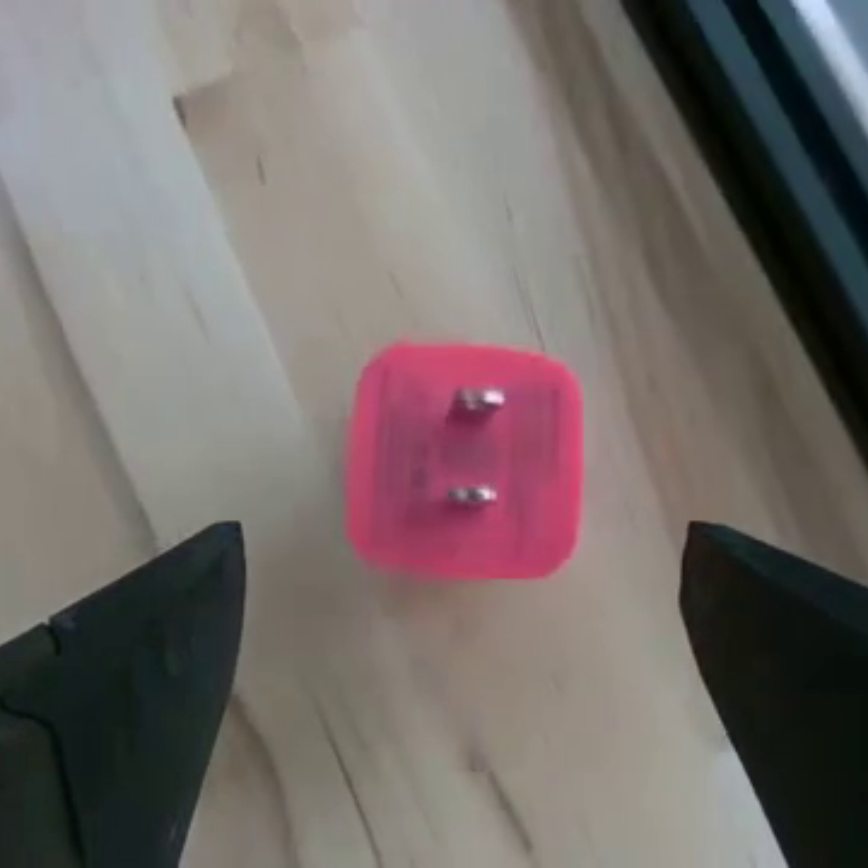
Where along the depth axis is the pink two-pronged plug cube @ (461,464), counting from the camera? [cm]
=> The depth is 11.3 centimetres.
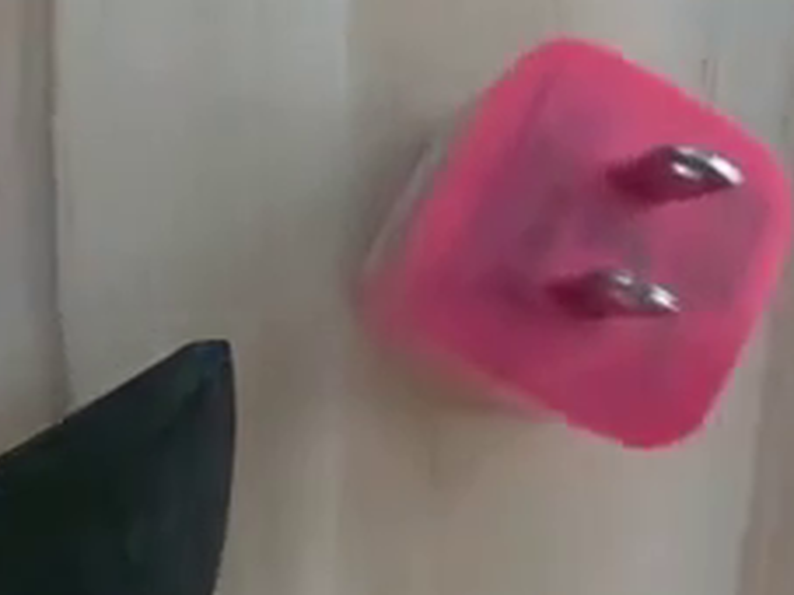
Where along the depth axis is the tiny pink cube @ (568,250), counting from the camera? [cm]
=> The depth is 10.9 centimetres.
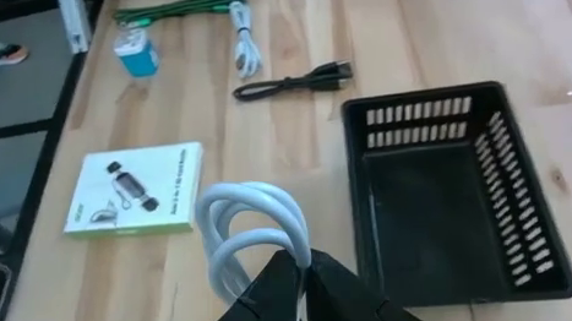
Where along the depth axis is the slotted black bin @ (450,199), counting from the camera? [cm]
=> The depth is 29.8 centimetres.
